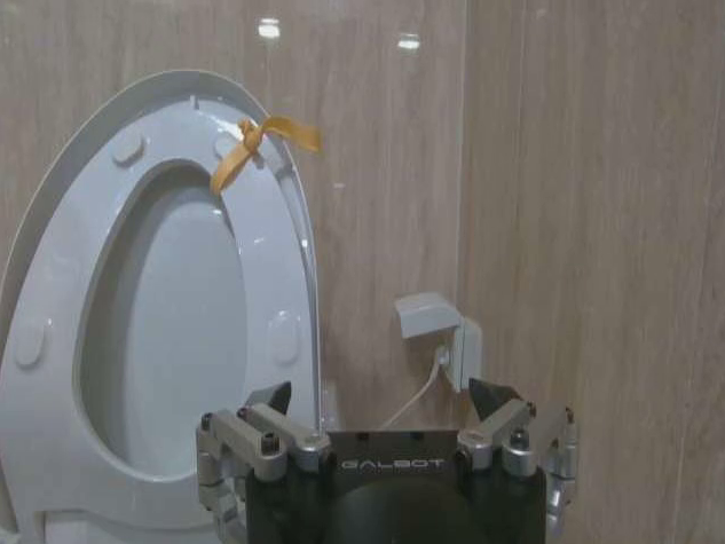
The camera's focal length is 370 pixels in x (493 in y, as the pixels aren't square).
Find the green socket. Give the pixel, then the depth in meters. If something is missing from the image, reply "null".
null
